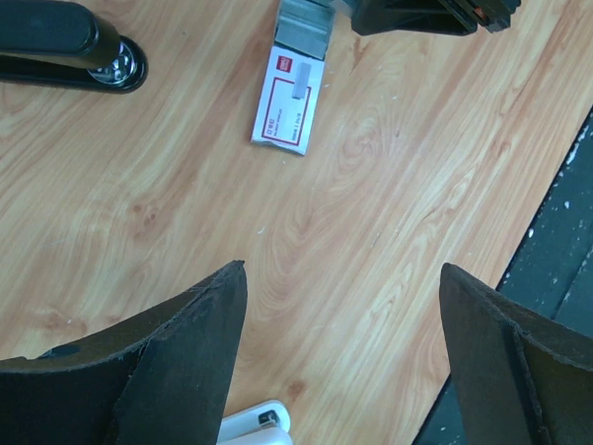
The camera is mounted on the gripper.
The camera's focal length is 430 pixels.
Question: Would you say pixel <177, 241> lies more than 5 inches from where the camera is?
Answer: Yes

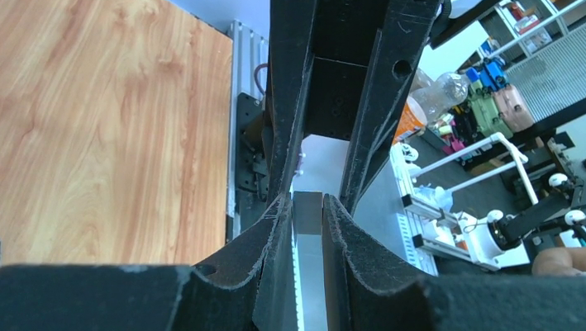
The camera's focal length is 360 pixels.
Question: Would you say pixel <585, 10> lies more than 300 inches from where the camera is?
Answer: No

